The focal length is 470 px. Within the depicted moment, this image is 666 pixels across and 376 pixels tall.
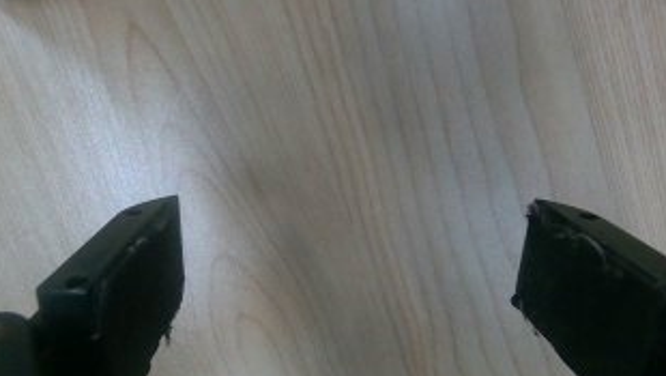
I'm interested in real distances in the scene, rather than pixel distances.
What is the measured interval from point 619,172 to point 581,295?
0.096m

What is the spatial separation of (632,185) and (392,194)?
8.2 cm

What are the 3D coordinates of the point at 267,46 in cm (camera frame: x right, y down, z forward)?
(-2.0, -4.3, 14.3)

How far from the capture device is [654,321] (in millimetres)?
68

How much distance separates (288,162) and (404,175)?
0.123 feet

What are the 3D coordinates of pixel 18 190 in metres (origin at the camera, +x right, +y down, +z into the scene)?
(-0.097, 0.001, 0.137)

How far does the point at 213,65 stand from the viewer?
0.141 metres

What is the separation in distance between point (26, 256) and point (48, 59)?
6.1 centimetres

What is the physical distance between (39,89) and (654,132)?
196 millimetres

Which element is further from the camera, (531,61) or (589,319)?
(531,61)

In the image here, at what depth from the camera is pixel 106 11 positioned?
13.5 centimetres

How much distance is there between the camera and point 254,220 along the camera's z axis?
0.486ft

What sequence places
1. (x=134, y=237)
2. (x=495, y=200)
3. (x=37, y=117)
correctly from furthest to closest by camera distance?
(x=495, y=200) → (x=37, y=117) → (x=134, y=237)

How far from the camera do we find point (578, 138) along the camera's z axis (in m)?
0.158

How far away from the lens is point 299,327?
6.06 inches

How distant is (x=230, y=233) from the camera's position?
14.8cm

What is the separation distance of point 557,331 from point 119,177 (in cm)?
12.4

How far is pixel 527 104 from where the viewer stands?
0.155 meters

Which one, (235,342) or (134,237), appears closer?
(134,237)

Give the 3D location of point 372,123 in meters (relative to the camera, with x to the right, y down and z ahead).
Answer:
(0.012, -0.020, 0.149)

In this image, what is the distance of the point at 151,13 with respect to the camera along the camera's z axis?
0.450 feet

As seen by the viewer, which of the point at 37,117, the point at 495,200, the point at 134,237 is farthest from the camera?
the point at 495,200

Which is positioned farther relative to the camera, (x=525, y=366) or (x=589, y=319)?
(x=525, y=366)
